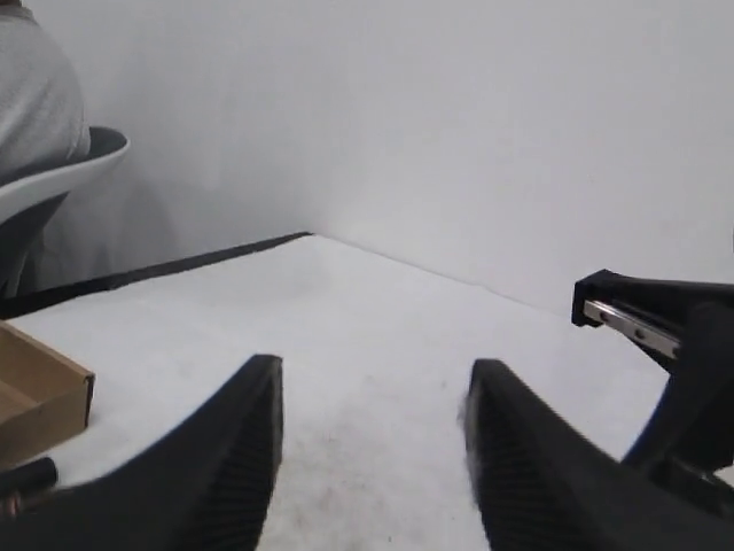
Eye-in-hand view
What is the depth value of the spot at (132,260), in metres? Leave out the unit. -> 1.172
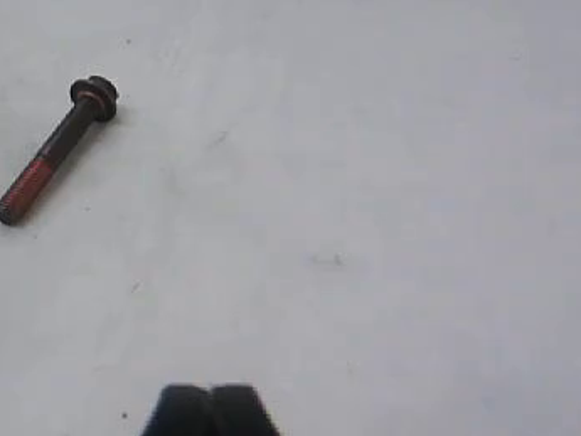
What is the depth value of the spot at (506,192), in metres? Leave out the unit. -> 0.328
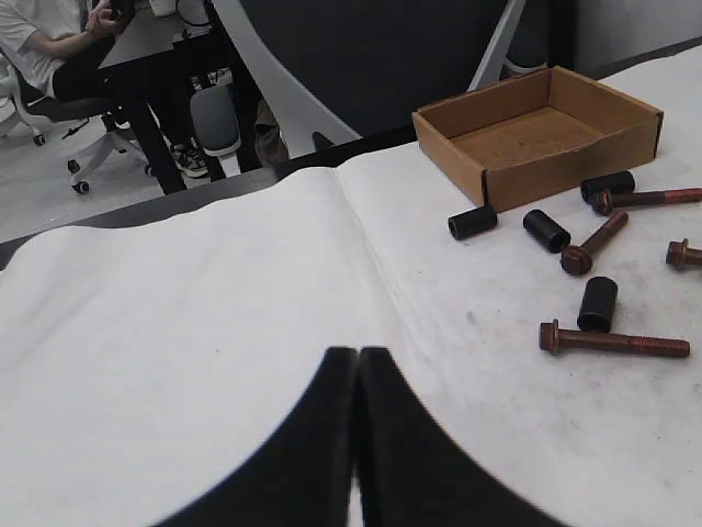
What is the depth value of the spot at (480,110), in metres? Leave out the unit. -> 0.547
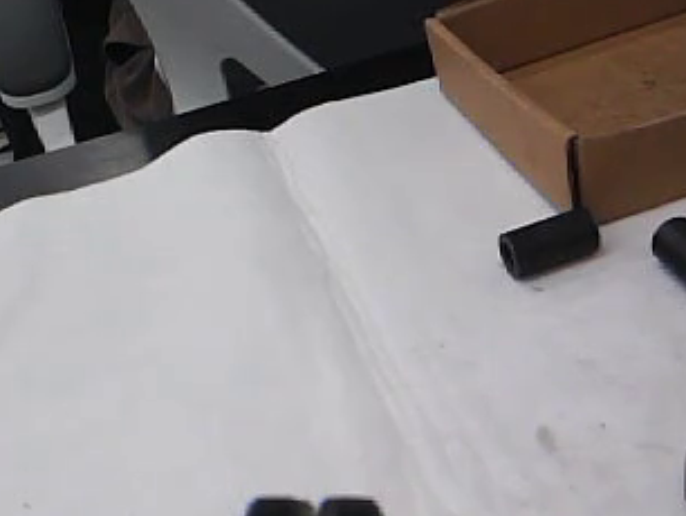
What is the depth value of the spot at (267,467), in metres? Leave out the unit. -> 0.357
